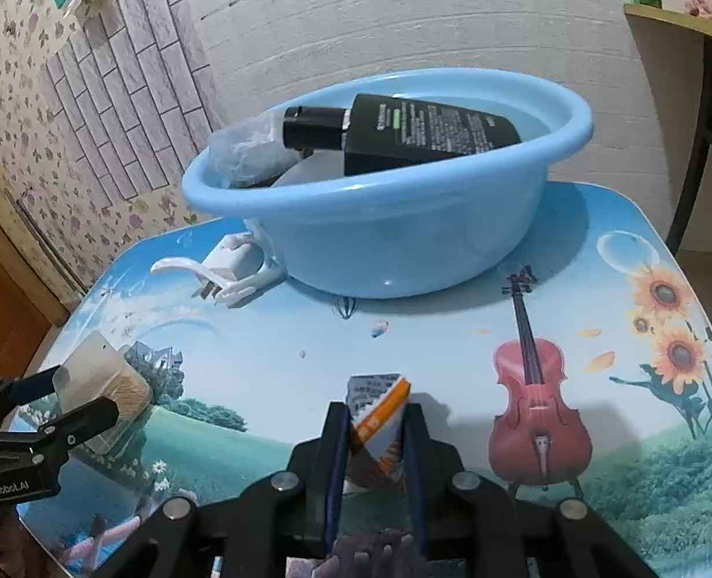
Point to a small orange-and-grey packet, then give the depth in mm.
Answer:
(380,422), 103 mm

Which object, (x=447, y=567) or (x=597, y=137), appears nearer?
(x=447, y=567)

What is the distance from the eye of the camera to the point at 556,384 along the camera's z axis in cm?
14.1

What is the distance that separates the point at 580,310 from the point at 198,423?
0.725ft

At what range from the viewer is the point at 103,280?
0.368 metres

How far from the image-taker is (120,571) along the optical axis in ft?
0.129

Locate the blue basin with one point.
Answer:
(396, 230)

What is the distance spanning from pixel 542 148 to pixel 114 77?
1.045 metres

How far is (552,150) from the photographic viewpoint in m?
0.112

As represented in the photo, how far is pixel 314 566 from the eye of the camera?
10.8 cm

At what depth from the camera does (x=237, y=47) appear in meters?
0.618

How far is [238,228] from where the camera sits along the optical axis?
337mm

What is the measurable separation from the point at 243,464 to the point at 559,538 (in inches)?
5.65

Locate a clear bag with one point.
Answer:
[246,154]

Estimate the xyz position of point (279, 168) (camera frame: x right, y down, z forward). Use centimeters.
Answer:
(-4.4, -6.9, 19.3)

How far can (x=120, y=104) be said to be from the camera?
2.377 ft

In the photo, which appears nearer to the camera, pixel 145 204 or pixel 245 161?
pixel 245 161

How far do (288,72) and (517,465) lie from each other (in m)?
0.790

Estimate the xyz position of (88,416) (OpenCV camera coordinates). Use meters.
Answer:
(-0.148, 0.065, 0.145)

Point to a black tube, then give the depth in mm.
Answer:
[425,128], 158 mm

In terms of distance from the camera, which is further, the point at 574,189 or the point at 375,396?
the point at 574,189
